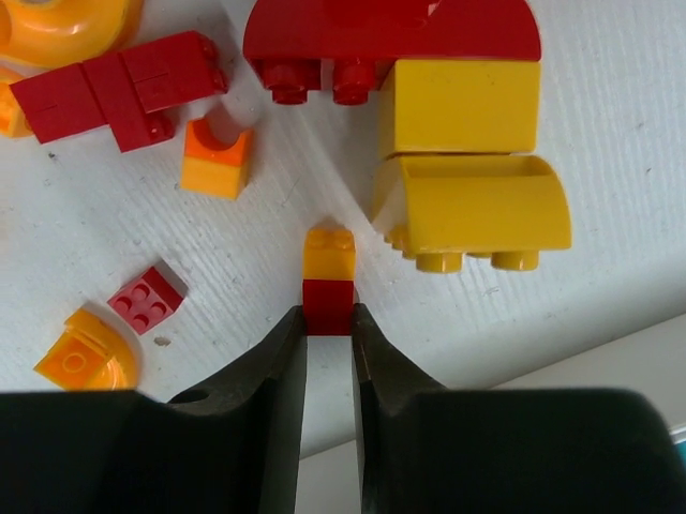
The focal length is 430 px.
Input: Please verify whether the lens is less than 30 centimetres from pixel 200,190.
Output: yes
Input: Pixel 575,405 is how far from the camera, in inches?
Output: 1.3
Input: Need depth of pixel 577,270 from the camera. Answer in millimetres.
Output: 150
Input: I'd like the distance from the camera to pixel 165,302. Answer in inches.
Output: 5.4
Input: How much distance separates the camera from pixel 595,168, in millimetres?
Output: 137
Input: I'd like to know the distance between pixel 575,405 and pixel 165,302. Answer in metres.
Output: 0.130
